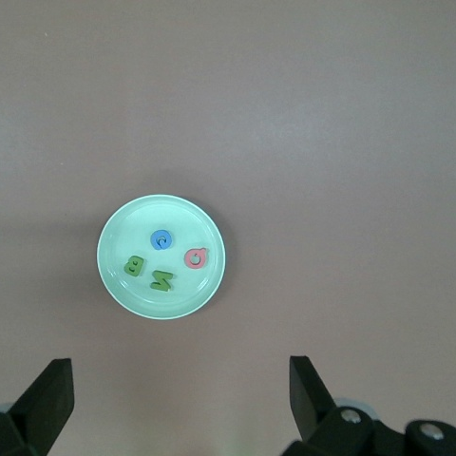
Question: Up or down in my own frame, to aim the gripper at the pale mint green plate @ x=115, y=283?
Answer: down

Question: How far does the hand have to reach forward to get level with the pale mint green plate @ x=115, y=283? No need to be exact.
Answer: 0.42 m

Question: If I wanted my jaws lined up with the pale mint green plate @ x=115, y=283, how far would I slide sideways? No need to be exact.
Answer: left 0.13 m

